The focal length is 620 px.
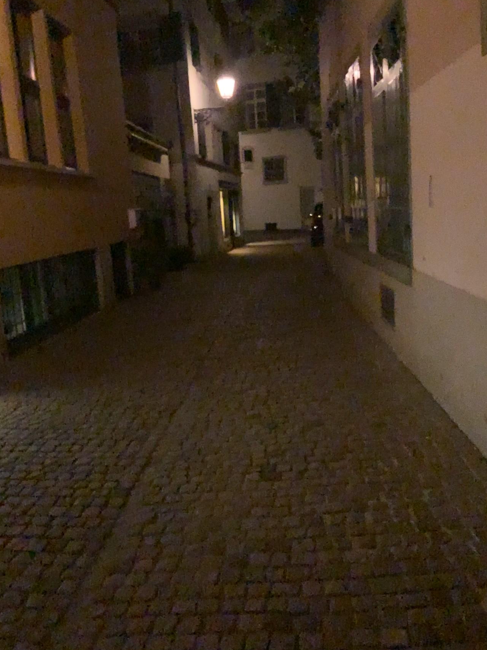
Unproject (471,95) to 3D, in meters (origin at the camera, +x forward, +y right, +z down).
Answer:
(3.15, 1.17, -1.17)

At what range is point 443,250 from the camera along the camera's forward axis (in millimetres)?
3750

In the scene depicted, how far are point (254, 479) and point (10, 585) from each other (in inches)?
53.1

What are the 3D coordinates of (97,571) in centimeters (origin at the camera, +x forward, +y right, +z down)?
(269, -64, 107)

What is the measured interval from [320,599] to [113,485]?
1534mm

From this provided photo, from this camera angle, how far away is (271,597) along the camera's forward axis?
2.41m

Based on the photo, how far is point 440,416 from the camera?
13.4ft

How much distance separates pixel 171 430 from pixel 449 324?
1.97m

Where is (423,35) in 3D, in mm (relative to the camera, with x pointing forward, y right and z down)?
(3917, 1145, -1842)

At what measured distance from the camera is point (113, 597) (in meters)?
2.50

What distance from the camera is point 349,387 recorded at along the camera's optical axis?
485 centimetres

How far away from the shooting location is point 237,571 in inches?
102

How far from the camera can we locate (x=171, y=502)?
10.7 feet

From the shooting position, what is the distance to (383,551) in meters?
2.63

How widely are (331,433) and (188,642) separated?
197cm

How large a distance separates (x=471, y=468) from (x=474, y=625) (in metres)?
1.25

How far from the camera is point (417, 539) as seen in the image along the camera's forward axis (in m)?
2.69

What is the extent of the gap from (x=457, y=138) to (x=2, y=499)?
3.17m
